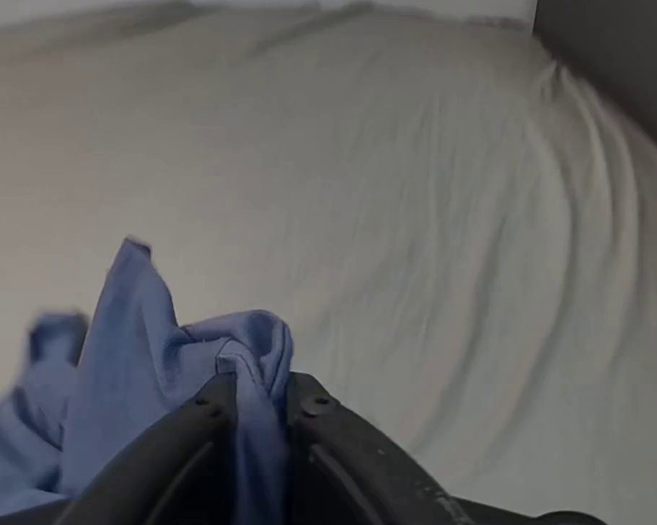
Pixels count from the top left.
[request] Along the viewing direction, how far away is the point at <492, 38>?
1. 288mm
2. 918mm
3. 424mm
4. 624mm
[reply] 2
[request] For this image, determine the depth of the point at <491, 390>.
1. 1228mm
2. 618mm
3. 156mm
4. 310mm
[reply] 4
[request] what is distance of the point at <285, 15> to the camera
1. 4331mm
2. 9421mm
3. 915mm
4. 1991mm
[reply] 3
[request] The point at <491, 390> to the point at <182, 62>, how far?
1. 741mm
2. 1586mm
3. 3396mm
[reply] 1
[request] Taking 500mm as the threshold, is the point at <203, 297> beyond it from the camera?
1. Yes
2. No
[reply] 2
